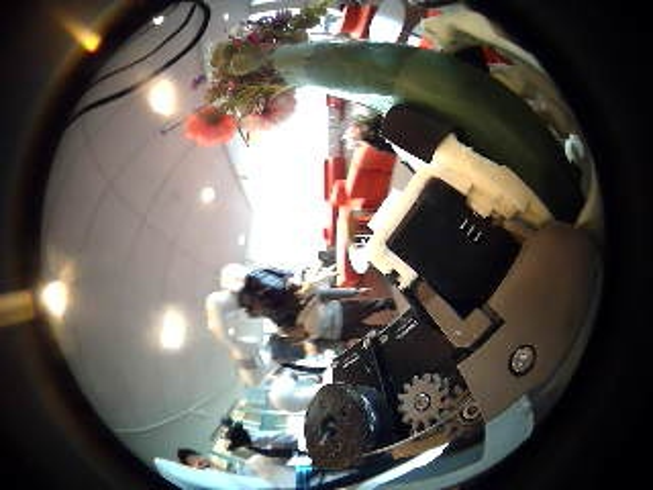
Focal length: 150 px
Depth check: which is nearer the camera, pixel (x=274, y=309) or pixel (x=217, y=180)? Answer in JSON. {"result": "pixel (x=274, y=309)"}
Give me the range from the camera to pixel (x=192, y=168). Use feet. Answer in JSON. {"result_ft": 6.2}
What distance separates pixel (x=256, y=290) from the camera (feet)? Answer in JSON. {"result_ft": 1.0}
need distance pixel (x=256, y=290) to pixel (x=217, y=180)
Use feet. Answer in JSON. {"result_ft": 11.2}
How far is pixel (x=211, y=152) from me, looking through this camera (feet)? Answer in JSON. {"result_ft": 7.6}
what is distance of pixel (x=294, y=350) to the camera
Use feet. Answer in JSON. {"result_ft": 0.8}
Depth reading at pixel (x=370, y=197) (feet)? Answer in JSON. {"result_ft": 6.2}
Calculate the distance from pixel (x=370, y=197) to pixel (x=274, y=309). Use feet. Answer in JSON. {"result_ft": 6.2}
